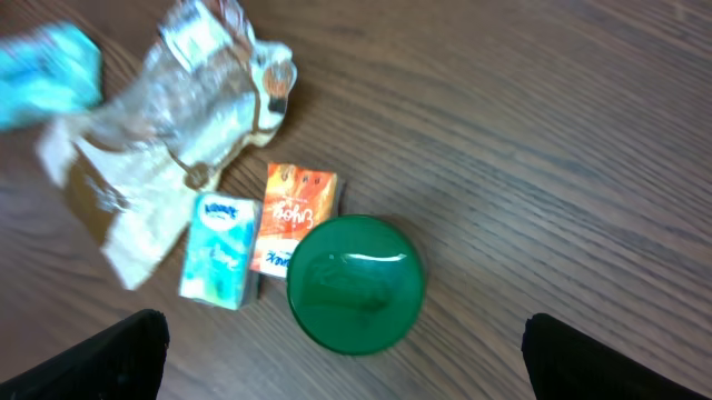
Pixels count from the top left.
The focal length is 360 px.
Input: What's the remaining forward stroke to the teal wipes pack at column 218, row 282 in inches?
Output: About 4.9 inches, forward only.
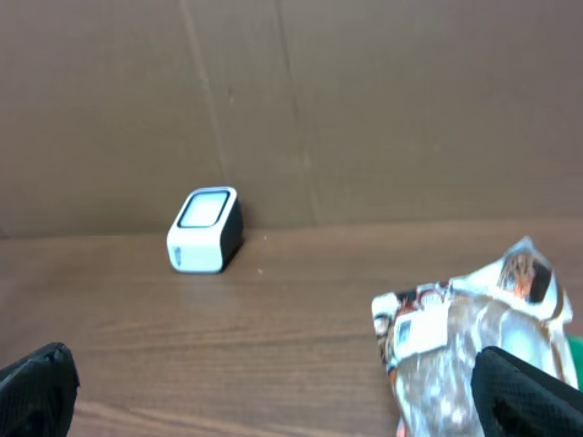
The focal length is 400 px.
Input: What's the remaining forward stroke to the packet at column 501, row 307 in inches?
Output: About 5.4 inches, forward only.
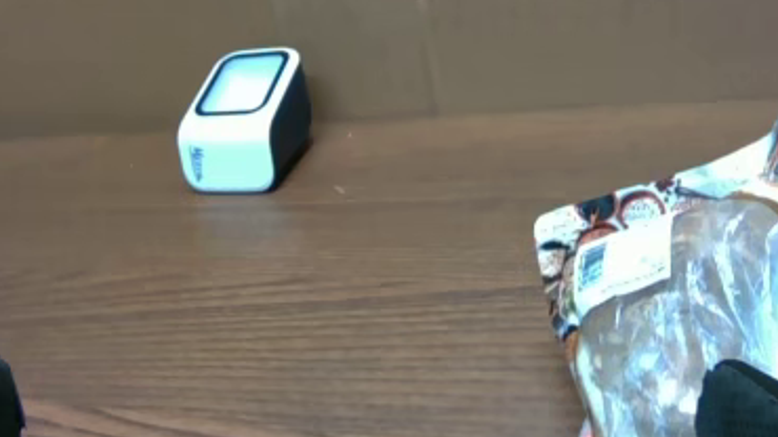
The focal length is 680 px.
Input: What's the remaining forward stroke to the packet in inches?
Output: About 5.0 inches, forward only.
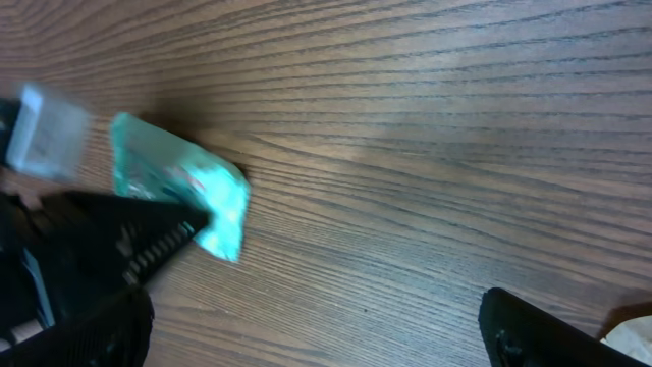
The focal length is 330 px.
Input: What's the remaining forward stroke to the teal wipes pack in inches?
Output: About 5.8 inches, forward only.
